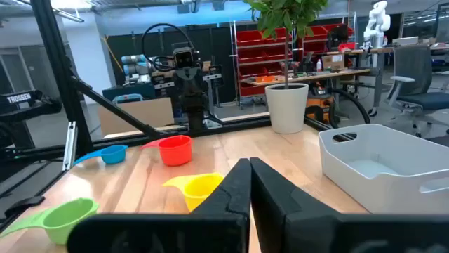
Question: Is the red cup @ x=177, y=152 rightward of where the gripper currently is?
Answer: nope

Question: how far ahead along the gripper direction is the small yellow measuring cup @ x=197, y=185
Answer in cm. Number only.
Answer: 24.7

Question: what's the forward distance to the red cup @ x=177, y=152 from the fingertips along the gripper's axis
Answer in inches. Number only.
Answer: 15.3

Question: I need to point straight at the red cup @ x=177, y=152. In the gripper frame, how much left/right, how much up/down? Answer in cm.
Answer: left 12.5 / down 18.7

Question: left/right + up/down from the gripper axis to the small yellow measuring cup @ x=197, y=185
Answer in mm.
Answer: left 61 / down 184

